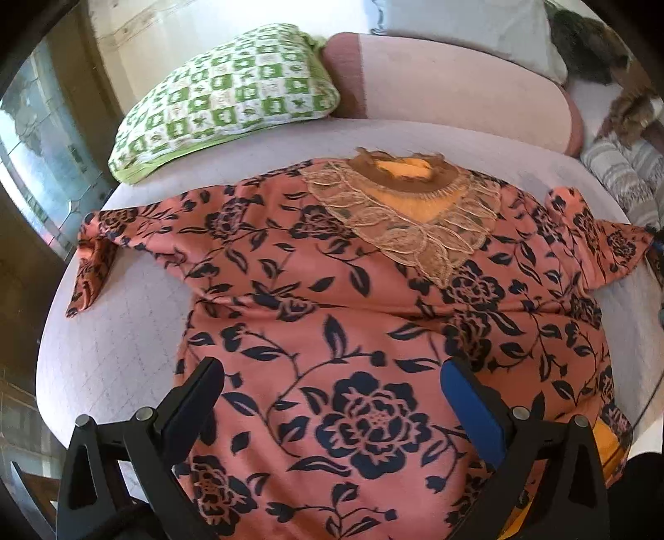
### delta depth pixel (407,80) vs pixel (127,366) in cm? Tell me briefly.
About 22.3 cm further away.

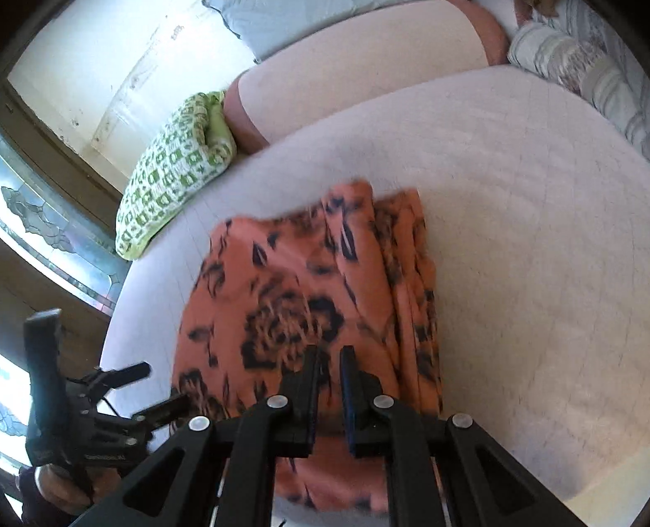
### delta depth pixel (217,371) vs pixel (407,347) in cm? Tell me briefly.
About 4.0 cm further away.

